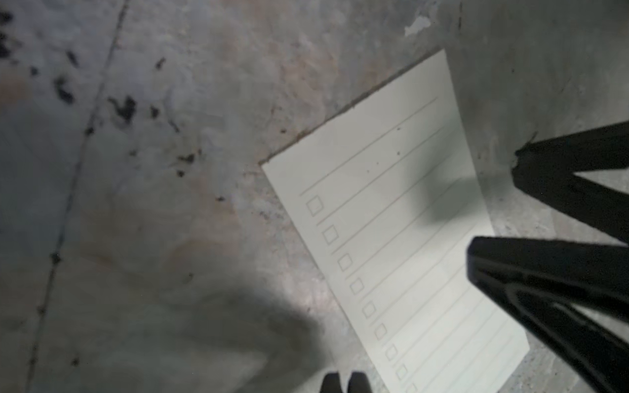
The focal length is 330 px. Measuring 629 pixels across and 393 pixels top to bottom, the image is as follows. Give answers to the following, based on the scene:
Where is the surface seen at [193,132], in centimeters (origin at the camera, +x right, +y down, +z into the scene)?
(-2.9, -1.4, 8.3)

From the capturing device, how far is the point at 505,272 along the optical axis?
0.305ft

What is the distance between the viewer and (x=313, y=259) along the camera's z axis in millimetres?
100

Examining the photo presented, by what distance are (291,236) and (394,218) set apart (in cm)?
3.6

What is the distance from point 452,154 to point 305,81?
6.0 cm

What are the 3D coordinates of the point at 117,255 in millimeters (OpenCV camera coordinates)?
(-45, 13, 81)

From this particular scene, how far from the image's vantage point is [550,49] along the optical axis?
0.132m

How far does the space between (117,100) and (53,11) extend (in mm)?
18

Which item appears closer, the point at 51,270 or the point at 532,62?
the point at 51,270

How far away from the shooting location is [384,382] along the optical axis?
0.118 m

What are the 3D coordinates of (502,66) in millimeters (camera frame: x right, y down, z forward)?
(73, -47, 122)

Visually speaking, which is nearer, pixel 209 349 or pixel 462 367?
pixel 209 349

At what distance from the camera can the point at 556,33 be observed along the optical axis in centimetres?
13.2

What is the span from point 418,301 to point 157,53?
0.108 metres

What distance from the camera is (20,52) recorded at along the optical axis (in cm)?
7.0

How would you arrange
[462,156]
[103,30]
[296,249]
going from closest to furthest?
1. [103,30]
2. [296,249]
3. [462,156]

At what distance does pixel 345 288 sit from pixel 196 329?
4.4 centimetres

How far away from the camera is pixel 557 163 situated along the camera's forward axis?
0.365 ft

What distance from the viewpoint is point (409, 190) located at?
4.38 inches

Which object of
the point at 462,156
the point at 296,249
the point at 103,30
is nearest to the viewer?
the point at 103,30

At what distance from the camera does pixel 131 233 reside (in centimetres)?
8.1

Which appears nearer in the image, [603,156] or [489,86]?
[603,156]
